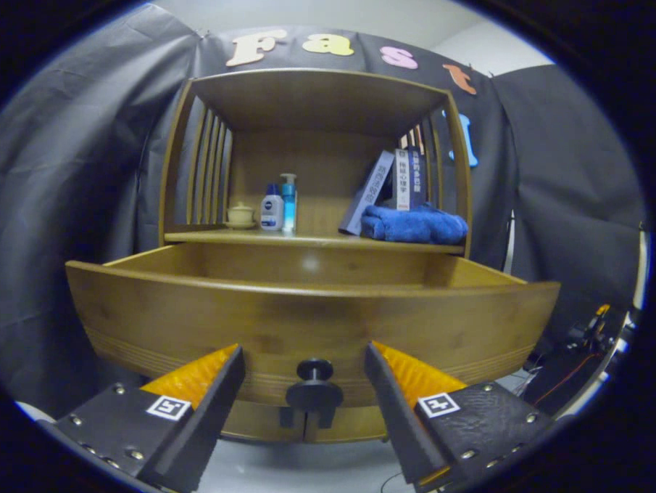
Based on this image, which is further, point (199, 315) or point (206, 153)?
point (206, 153)

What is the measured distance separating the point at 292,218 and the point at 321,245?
0.999 feet

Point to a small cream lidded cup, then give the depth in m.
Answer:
[241, 214], 0.584 m

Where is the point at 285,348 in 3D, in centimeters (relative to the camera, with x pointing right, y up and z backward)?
(-2.7, -7.7, -14.2)

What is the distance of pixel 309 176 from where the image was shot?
69.1 centimetres

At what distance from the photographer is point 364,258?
436 millimetres

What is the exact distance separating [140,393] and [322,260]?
38.7 cm

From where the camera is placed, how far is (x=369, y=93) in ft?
1.367

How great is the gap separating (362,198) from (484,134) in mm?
906

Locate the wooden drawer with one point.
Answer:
(310,316)

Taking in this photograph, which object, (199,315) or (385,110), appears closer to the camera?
(199,315)

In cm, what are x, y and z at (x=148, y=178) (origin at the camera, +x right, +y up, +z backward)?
(-59.0, 27.7, -59.9)

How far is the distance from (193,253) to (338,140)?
1.908ft

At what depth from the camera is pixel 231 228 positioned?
60.5 cm

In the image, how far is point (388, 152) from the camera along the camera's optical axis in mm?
541

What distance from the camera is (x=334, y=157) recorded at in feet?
2.275

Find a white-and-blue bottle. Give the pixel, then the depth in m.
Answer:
(272, 209), 0.593 m

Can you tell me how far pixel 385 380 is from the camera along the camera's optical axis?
100 millimetres

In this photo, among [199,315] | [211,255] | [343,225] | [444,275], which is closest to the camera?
[199,315]

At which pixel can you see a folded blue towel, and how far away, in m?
[414,224], 0.361 m

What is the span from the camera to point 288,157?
2.234 feet
